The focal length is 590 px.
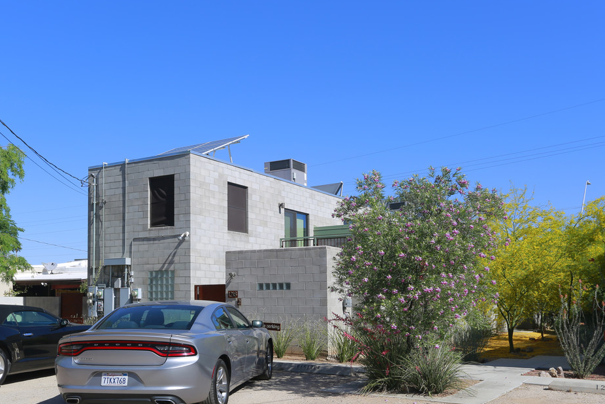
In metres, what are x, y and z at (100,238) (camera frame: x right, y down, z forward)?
(-6.74, 1.21, 19.82)

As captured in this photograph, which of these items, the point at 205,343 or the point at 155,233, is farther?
the point at 155,233

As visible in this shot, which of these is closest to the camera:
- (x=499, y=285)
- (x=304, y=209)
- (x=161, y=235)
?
(x=499, y=285)

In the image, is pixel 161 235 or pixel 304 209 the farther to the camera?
pixel 304 209

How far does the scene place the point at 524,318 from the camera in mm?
16810

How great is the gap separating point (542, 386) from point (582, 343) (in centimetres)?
200

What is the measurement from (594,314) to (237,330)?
8.77 metres

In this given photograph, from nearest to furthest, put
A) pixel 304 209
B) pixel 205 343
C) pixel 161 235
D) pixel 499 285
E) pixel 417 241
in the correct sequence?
1. pixel 205 343
2. pixel 417 241
3. pixel 499 285
4. pixel 161 235
5. pixel 304 209

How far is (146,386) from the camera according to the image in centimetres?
708

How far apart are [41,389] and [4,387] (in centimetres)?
82

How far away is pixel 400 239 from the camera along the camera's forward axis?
9.27 m

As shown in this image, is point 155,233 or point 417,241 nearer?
point 417,241

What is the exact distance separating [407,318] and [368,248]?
4.14 feet

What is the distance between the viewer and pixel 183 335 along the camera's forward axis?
7.42m

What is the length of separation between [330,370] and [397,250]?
3751 mm

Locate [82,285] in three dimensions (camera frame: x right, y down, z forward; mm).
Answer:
(-7534, 2856, 20414)

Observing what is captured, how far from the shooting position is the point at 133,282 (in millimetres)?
18933

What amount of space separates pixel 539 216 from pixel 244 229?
9.50 metres

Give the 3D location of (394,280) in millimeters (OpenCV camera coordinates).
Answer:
(1479, 1257, 9453)

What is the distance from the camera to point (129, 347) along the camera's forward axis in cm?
724

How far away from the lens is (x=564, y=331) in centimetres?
1061

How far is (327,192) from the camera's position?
90.2ft

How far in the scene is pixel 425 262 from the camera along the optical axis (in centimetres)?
900
